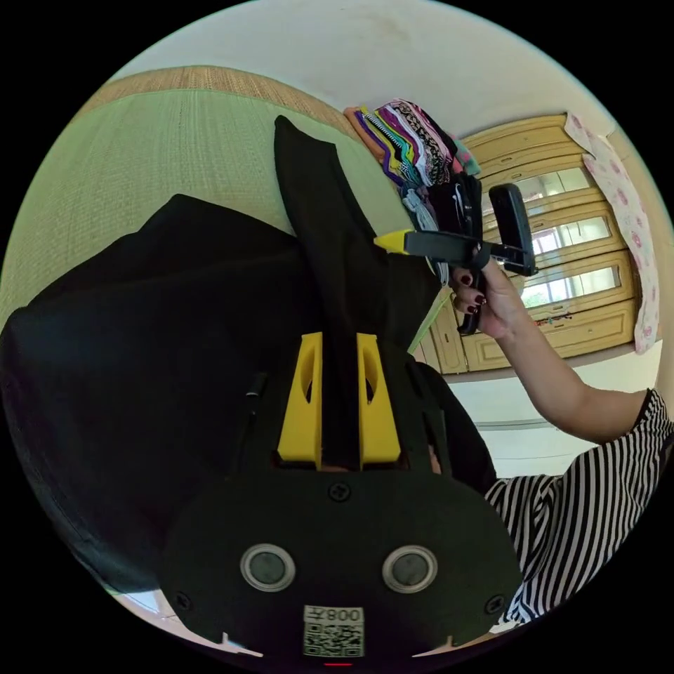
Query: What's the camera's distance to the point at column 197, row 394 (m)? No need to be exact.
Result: Approximately 0.15 meters.
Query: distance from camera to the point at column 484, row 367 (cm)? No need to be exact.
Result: Approximately 171 centimeters.
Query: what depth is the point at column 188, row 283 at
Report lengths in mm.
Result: Approximately 157 millimeters.
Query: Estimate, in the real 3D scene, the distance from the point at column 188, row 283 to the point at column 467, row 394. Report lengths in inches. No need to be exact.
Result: Approximately 93 inches.
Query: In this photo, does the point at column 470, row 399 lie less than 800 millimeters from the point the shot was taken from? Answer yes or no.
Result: No.
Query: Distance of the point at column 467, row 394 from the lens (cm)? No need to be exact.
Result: Approximately 185 centimeters.
